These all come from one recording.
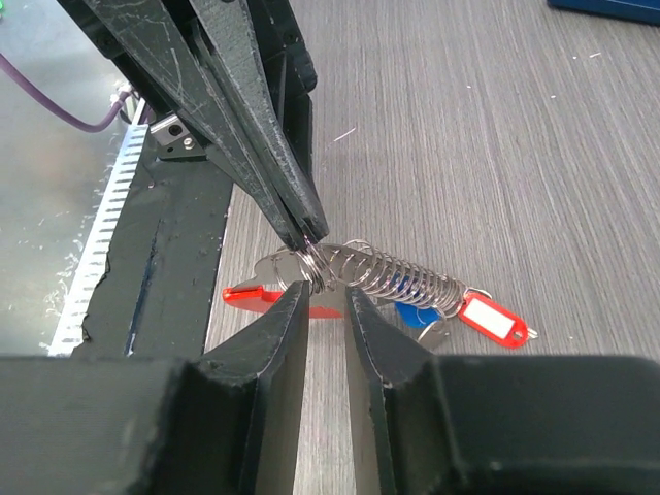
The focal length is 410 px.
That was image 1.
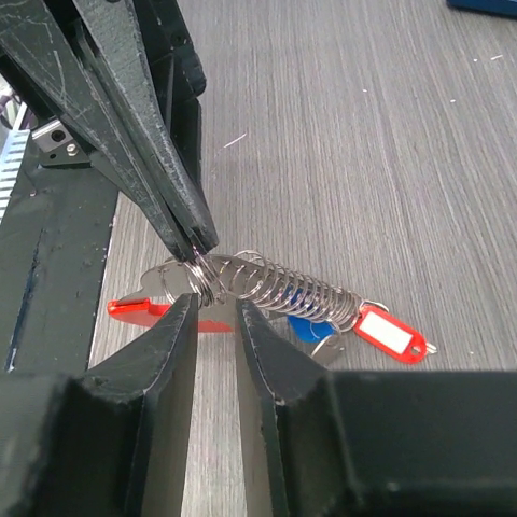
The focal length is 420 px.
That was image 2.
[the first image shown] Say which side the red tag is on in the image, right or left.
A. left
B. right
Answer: B. right
